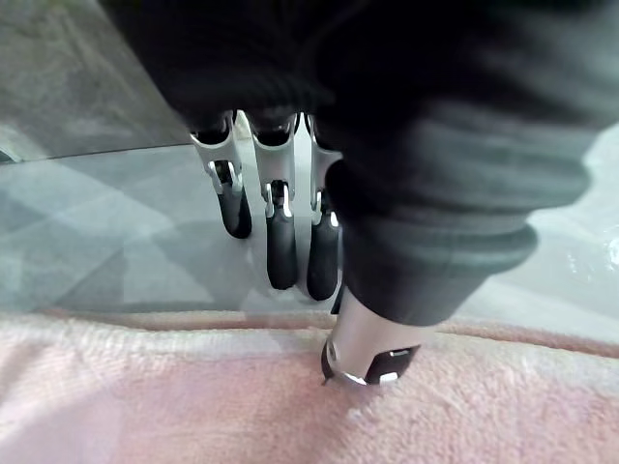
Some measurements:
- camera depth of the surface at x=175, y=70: 0.065 m
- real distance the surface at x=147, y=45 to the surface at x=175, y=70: 0.007 m
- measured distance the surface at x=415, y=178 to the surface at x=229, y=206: 0.090 m
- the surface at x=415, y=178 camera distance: 0.055 m
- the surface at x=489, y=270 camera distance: 0.064 m
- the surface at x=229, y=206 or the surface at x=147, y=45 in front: the surface at x=147, y=45
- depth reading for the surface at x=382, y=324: 0.075 m
